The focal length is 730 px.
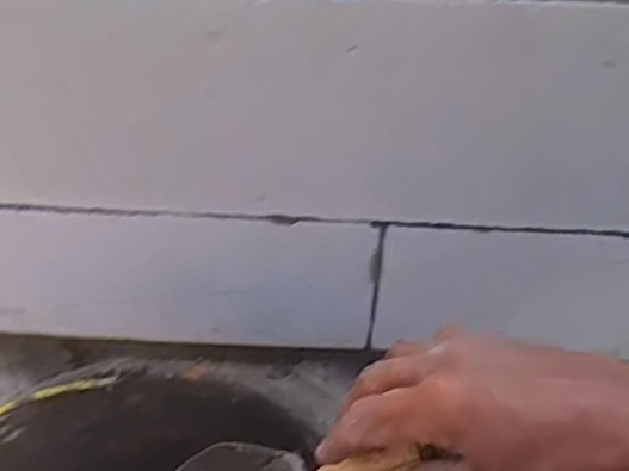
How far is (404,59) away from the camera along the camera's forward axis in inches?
19.04

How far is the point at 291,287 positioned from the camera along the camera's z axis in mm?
753

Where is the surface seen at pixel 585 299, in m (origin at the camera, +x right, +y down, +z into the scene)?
(0.241, 0.060, 0.664)

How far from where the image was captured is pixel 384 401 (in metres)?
0.344

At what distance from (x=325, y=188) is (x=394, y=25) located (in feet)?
0.491

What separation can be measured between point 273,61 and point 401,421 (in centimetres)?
24.8

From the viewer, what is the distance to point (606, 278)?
2.098ft

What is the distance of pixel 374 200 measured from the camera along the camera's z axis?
1.910 feet

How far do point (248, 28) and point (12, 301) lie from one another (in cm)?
43.7

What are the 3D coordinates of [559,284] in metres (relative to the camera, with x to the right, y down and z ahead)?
(0.215, 0.046, 0.657)

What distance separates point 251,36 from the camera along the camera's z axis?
45.8cm

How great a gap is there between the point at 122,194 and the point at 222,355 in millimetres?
245

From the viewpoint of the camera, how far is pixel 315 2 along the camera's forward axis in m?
0.441

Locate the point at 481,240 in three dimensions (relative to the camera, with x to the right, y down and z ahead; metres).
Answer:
(0.148, 0.007, 0.663)

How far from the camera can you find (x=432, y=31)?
0.462 meters

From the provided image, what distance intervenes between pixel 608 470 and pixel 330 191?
1.051 feet

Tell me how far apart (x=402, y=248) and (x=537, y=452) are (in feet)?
1.289

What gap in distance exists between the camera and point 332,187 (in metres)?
0.570
